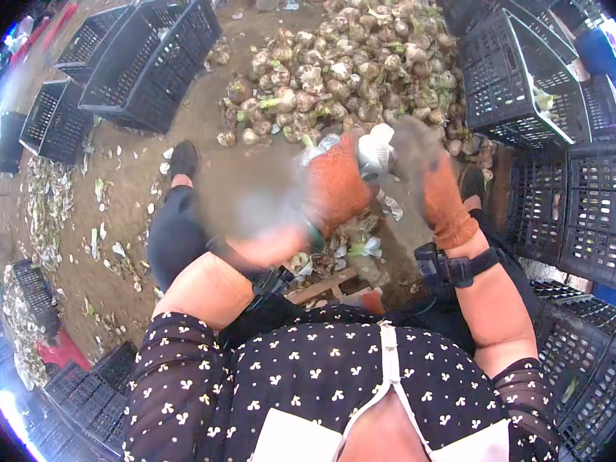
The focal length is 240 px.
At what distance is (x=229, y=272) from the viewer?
224 mm

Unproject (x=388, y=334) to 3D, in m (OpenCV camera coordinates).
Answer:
(0.080, 0.104, 0.213)

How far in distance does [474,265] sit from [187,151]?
713 millimetres

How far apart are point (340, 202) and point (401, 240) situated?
43.2 centimetres

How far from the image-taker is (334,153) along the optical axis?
25.3 centimetres

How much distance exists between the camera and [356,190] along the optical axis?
253 millimetres

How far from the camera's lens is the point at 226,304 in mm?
222

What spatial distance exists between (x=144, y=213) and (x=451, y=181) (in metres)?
0.790

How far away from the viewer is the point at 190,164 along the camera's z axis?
0.603 metres

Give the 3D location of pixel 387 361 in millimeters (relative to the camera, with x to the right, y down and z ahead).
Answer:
(70, 117, 180)

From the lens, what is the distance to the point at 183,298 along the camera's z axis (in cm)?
20.2

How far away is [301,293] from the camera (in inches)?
24.28

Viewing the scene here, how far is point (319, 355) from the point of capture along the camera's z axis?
183 mm

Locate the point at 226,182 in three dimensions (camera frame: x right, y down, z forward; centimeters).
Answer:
(-23.0, -13.7, 63.2)

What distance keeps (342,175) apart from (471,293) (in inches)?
8.05

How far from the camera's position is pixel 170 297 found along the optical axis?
20.3 centimetres

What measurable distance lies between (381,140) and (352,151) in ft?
0.128
